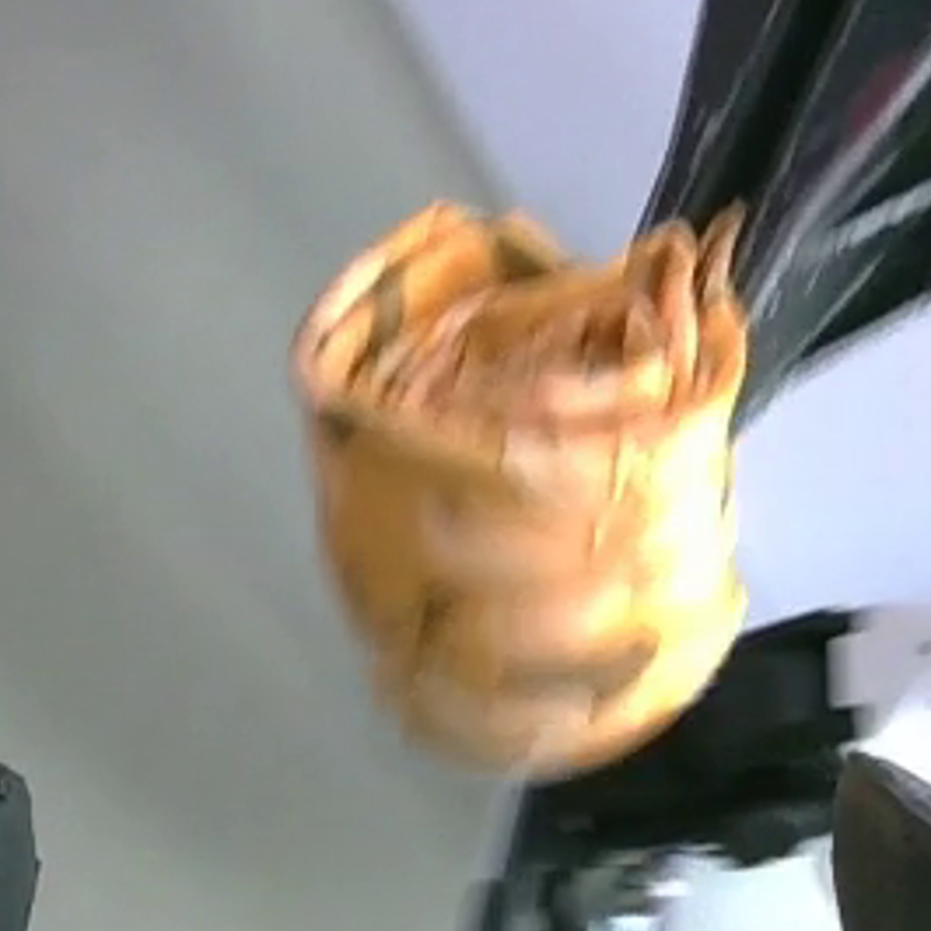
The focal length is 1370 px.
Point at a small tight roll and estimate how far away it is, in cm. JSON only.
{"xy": [519, 404], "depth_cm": 16.9}
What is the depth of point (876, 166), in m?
0.209
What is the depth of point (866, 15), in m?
0.190
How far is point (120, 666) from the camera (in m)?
0.403
